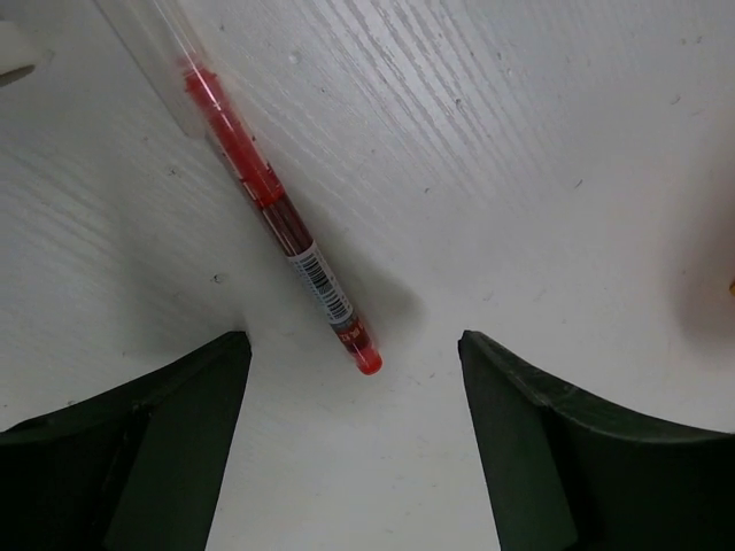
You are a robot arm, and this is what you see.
Work out how far the gripper fingertips are from the red pen. Report lengths in centimetres. Return JSON.
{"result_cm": 9.8}
